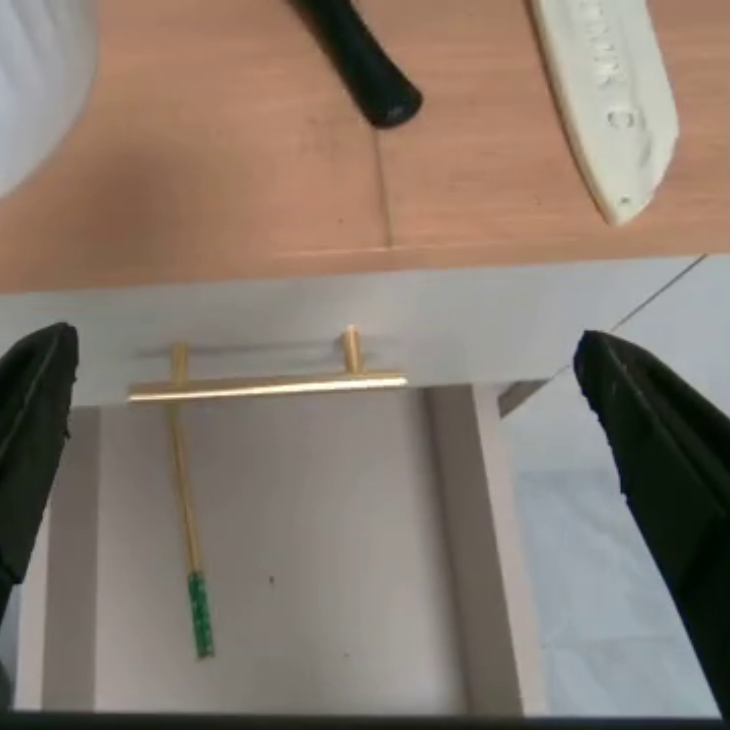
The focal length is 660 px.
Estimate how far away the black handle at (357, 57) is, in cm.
25.6
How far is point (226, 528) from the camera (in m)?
0.61
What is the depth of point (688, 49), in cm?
29.4
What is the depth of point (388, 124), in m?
0.27
